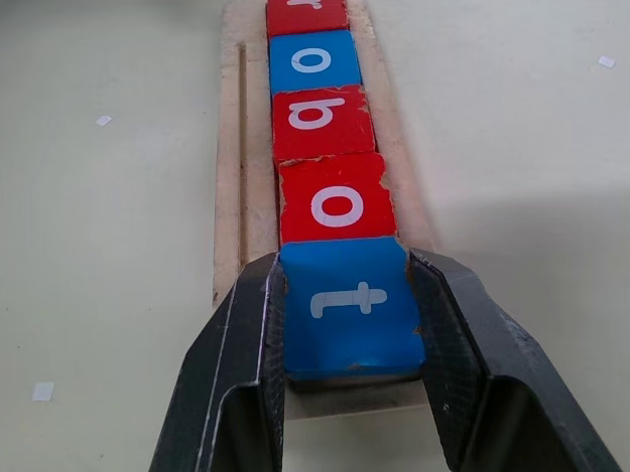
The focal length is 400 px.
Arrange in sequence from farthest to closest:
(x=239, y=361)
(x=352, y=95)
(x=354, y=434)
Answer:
1. (x=352, y=95)
2. (x=354, y=434)
3. (x=239, y=361)

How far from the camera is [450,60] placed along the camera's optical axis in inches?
6.18

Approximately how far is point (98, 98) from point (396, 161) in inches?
4.77

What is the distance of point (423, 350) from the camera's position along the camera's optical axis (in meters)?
0.083

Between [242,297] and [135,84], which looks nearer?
[242,297]

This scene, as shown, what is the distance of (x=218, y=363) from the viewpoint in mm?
61

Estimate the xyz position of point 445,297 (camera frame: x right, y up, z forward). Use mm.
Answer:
(24, -11, 74)

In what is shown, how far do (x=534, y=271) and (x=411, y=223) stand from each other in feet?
0.121

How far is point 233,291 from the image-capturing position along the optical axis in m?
0.077

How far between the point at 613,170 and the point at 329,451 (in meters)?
0.122

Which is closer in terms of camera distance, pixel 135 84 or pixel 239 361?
pixel 239 361

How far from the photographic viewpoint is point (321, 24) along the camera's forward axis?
153 mm

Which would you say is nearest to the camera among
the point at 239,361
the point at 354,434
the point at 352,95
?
the point at 239,361

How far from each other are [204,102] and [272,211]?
63mm

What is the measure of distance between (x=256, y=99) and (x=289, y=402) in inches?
4.07

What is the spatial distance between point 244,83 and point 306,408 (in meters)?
0.117

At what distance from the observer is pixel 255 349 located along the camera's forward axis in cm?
6.3

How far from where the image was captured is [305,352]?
8.6cm

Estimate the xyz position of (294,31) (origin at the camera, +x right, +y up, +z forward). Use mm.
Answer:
(-8, 79, 152)

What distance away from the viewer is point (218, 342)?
0.212ft

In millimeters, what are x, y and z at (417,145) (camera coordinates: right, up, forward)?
(35, 31, 137)

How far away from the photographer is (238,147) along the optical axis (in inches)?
5.23
